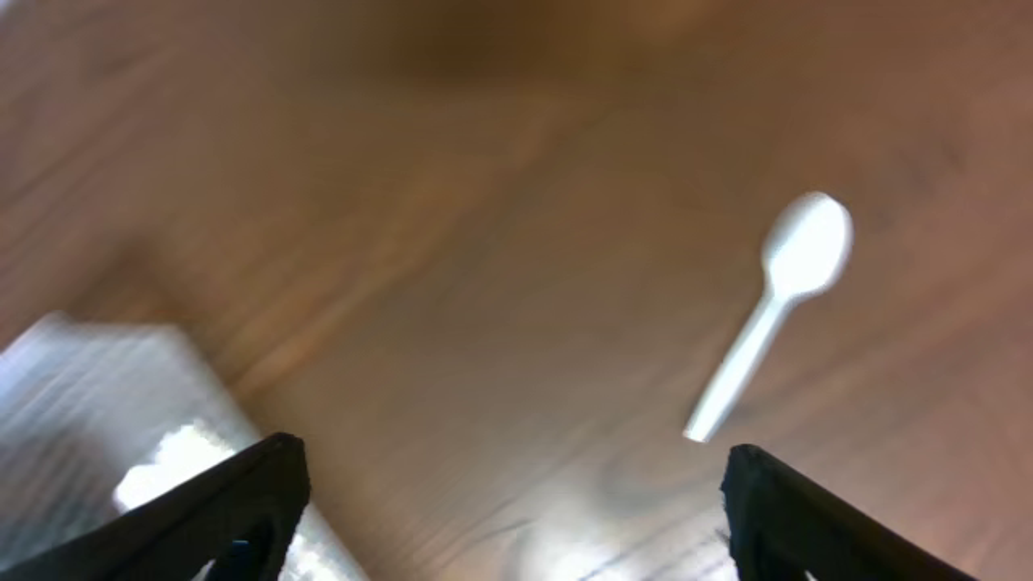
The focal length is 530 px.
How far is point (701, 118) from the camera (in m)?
0.323
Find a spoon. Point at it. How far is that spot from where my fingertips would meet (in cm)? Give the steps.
Where the fingertips would meet: at (510, 480), depth ≈ 9.5 cm
Spoon: at (804, 252), depth ≈ 31.6 cm
Forward = object depth - fingertip depth = 31.6 - 9.5 = 22.1 cm
Right of the fingertips ≈ 17.8 cm
Down from the fingertips ≈ -5.6 cm
Straight-line distance = √(forward² + right² + down²) = √(22.1² + 17.8² + (-5.6)²) = 28.9 cm
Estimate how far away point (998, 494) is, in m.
0.305
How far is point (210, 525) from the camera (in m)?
0.069
